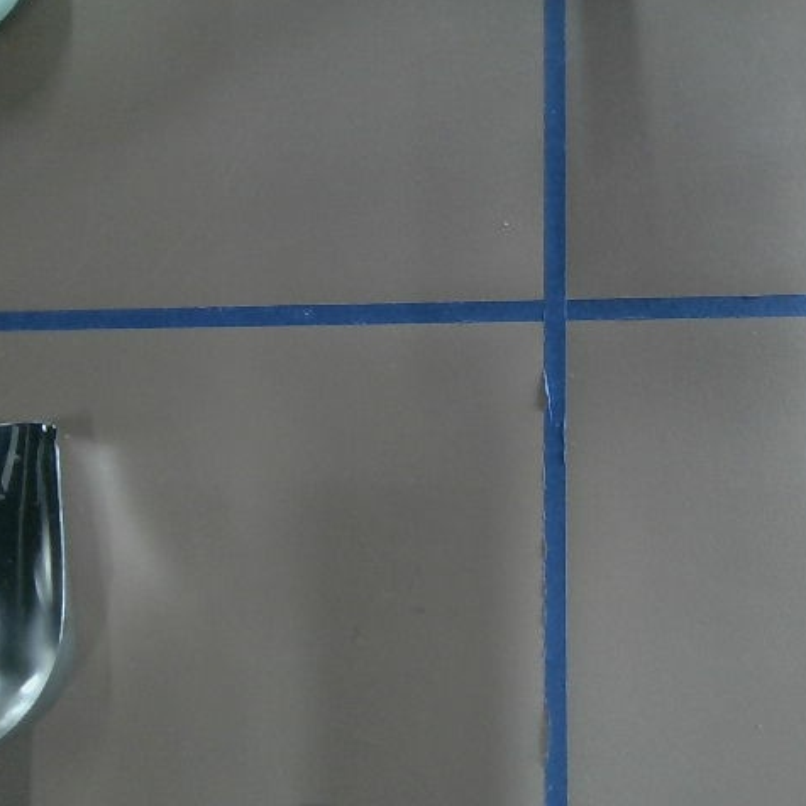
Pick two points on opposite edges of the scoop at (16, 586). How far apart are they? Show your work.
True size ≈ 14.1 cm
Endpoints: (16, 424), (16, 727)
Size in pixels = 727 − 424 = 303 px
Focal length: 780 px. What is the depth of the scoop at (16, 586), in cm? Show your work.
Distance from the camera = focal length × true size ÷ size in pixels = 780 × 14.1 ÷ 303 = 36.3 cm
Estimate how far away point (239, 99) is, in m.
0.386
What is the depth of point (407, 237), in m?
0.374
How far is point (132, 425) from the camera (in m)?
0.381
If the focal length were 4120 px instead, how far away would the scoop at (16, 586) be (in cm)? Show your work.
Distance from the camera = focal length × true size ÷ size in pixels = 4120 × 14.1 ÷ 303 = 191.7 cm
